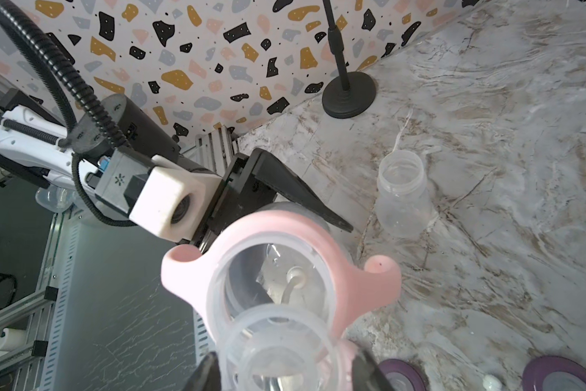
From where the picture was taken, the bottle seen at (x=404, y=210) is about 38 cm away.
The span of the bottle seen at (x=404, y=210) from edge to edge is 7 cm.
